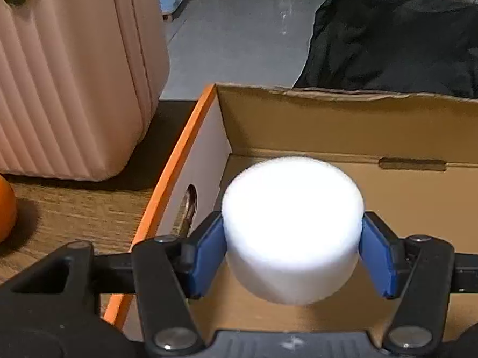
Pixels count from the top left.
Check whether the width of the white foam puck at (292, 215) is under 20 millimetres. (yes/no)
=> no
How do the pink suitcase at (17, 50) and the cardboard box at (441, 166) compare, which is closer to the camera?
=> pink suitcase
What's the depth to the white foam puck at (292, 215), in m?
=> 0.140
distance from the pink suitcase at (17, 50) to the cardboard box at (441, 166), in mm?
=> 332
